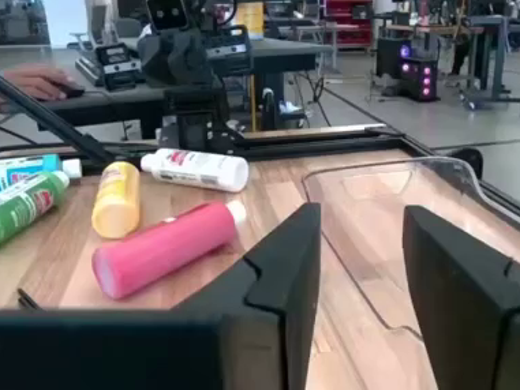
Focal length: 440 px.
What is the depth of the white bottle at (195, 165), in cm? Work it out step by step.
True size ≈ 4.8 cm
Edge pixels: (192, 186), (197, 152)
Apparent size = sqrt((197 - 192)^2 + (186 - 152)^2) = 34 px
Distance = focal length * true size / apparent size = 440 * 4.8 / 34 = 62.1 cm
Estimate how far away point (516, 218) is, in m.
0.540
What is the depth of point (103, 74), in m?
1.067
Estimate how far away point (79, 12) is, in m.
5.370
